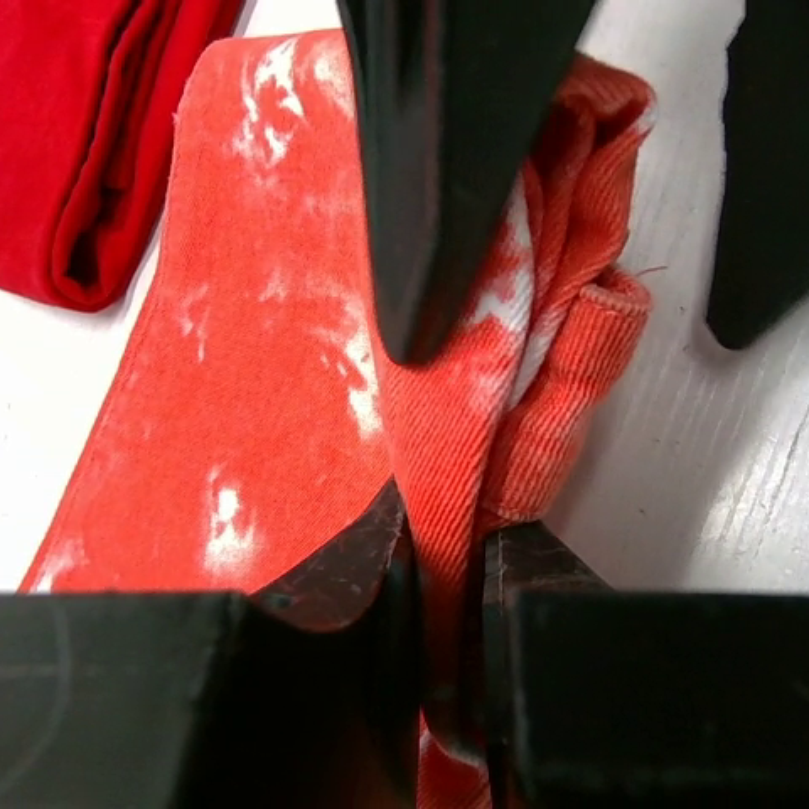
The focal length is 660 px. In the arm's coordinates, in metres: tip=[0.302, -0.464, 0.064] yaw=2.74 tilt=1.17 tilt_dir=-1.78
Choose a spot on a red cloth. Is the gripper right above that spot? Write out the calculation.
Red cloth: at (81, 154)
Going straight down, the gripper lands at: (535, 503)
Offset right in the image ≈ -0.183 m
Offset up in the image ≈ 0.146 m
Image right, in the arm's axes = (cos(yaw), sin(yaw)) = (cos(2.74), sin(2.74)) = (-0.920, 0.391)
Image up, in the arm's axes = (-sin(yaw), cos(yaw)) = (-0.391, -0.920)
Move = offset right × image right + offset up × image up = -0.183 × (-0.920, 0.391) + 0.146 × (-0.391, -0.920) = (0.111, -0.206) m
Target = tip + move = (0.302, -0.464) + (0.111, -0.206) = (0.413, -0.670) m
Length of the move = √(0.111² + (-0.206)²) = 0.234 m
Lined up (within 0.02 m)? 0.234 ≥ 0.02, so no
